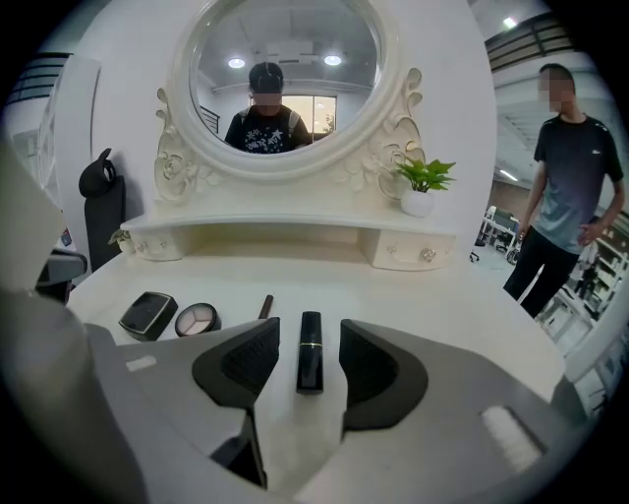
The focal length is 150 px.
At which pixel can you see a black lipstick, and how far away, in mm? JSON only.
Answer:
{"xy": [309, 374], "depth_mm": 93}

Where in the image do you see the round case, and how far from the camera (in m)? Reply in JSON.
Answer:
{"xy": [198, 318], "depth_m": 0.127}

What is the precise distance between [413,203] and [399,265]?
110 mm

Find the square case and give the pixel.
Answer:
(147, 316)

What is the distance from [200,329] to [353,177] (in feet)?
1.121

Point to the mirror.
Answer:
(284,74)

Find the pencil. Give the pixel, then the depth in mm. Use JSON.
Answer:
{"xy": [265, 305], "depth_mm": 165}

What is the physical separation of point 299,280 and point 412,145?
347 millimetres

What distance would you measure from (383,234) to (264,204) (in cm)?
24.4

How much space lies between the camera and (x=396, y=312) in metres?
0.164

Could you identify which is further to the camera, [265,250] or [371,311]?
[265,250]

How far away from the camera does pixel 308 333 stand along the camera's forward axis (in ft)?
0.425

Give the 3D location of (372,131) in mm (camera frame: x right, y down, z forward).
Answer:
(116, -224, 230)

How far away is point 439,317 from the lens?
149 millimetres

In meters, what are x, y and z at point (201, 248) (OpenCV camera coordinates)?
(-0.255, 0.001, 0.297)

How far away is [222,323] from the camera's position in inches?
5.65

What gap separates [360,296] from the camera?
191 millimetres

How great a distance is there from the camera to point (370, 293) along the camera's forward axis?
0.195m

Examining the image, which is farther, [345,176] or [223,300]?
[345,176]

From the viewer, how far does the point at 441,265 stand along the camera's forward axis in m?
0.239

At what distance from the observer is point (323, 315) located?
164mm

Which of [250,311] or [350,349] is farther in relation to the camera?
[250,311]
